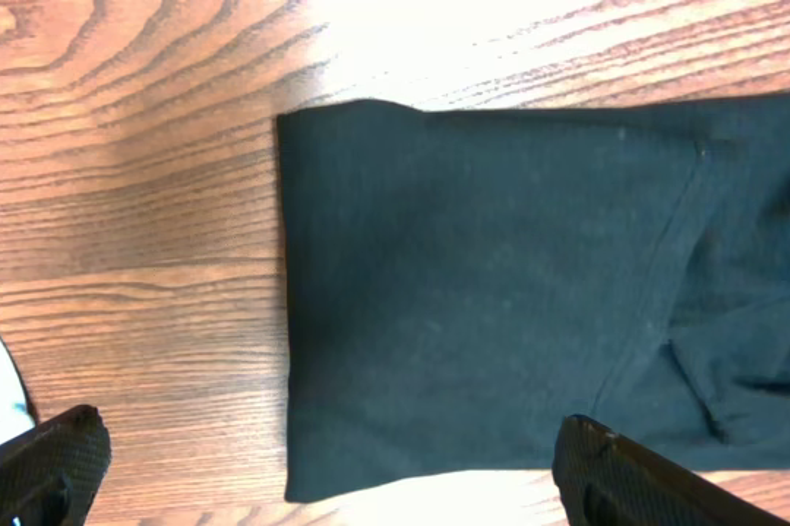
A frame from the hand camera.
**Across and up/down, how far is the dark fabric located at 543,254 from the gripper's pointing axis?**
110 mm right, 31 mm down.

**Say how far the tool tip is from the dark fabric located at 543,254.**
190 mm.

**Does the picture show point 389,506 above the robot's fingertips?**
No.

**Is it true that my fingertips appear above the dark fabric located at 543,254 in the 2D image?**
No.

